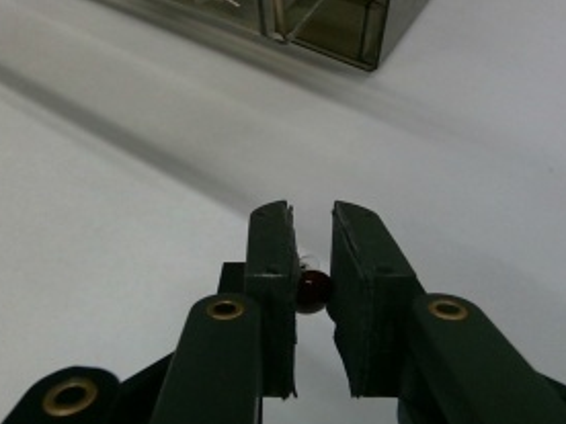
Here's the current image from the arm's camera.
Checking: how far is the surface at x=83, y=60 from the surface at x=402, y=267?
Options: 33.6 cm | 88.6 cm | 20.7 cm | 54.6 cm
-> 20.7 cm
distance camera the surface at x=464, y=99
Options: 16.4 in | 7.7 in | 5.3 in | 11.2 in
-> 7.7 in
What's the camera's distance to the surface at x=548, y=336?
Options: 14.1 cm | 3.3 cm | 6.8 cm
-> 14.1 cm
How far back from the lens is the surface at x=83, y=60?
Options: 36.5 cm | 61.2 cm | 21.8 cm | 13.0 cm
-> 21.8 cm
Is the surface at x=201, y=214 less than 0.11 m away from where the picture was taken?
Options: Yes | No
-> No
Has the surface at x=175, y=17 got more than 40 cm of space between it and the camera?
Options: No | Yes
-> No
